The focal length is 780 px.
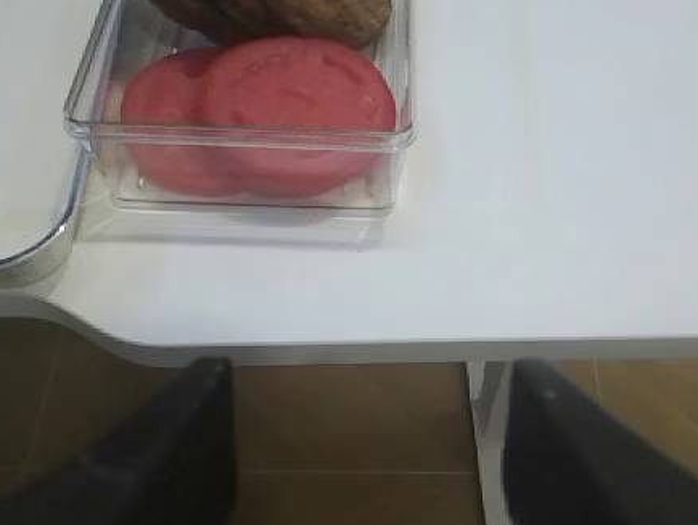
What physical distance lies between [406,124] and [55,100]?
16.8 cm

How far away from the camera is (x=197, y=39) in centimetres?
37.7

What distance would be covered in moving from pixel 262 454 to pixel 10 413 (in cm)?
37.0

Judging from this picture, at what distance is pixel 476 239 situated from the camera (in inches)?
12.95

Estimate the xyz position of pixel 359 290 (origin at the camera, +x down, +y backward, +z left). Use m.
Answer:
(0.011, -0.314, -0.004)

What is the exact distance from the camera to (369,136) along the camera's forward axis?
0.30 meters

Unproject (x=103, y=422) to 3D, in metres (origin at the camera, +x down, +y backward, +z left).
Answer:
(0.227, -1.136, 0.348)

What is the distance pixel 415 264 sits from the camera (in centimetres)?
32.1

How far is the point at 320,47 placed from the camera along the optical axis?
0.36 meters

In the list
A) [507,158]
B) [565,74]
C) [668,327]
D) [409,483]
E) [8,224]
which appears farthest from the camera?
[409,483]

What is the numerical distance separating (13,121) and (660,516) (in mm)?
355

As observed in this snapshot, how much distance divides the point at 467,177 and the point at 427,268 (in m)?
0.05

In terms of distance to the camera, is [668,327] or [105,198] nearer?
[668,327]

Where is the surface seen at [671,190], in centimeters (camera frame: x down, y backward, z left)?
(-3.2, -34.5, -14.3)

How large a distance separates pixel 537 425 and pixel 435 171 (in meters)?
0.26

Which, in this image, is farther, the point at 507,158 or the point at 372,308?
the point at 507,158

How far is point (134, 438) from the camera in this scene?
9.1 centimetres

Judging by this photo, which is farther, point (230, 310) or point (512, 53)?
point (512, 53)

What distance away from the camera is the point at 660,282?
316mm

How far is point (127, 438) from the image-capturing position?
91 millimetres

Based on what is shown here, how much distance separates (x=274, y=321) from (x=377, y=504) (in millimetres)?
815

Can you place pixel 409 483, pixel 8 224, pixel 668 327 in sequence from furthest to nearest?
pixel 409 483 > pixel 8 224 > pixel 668 327

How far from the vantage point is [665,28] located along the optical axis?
0.41 meters
